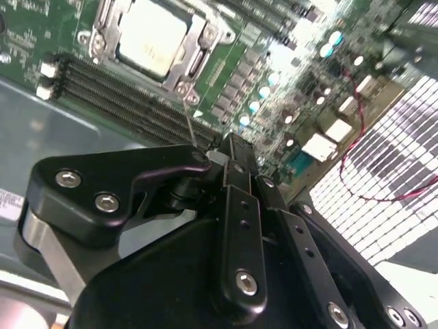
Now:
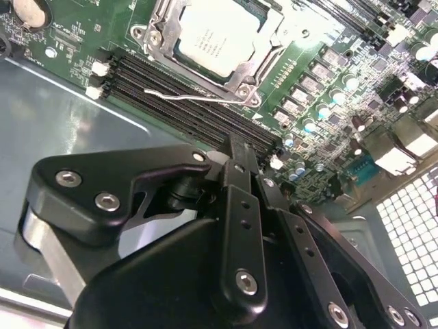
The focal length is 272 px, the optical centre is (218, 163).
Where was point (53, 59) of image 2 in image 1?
[7, 65]
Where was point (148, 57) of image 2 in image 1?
[94, 60]
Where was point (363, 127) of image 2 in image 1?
[289, 118]
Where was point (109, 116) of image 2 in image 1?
[60, 116]
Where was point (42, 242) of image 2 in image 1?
on the gripper
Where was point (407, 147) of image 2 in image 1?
[329, 134]
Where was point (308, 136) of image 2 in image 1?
[246, 131]
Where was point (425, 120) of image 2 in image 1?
[341, 111]
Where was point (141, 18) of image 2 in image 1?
[86, 26]
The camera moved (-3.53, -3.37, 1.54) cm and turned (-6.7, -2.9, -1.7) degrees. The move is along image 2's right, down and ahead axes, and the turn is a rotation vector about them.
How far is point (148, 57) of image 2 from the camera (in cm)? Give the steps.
Same point in image 1: (94, 60)
Lens distortion: small
Corrected for the turn = (94, 60) rotated by (6.7, 2.9, 1.7) degrees = (108, 21)
Disparity in x = 108 - 148 = -40 px
Pixels from centre = 108 - 218 = -110 px
Depth = (focal length × move right - pixels from centre × move ahead) / disparity = (272 × (-3.53) - (-110) × 1.54) / (-40) = (-960.16 - (-169.4)) / (-40) = -790.76 / (-40) = 19.8 cm
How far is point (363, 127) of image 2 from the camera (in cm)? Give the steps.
Same point in image 1: (289, 118)
Lens distortion: small
Corrected for the turn = (289, 118) rotated by (6.7, 2.9, 1.7) degrees = (308, 86)
Disparity in x = 308 - 363 = -55 px
Pixels from centre = 308 - 218 = 90 px
Depth = (focal length × move right - pixels from centre × move ahead) / disparity = (272 × (-3.53) - 90 × 1.54) / (-55) = (-960.16 - 138.6) / (-55) = -1098.76 / (-55) = 20.0 cm
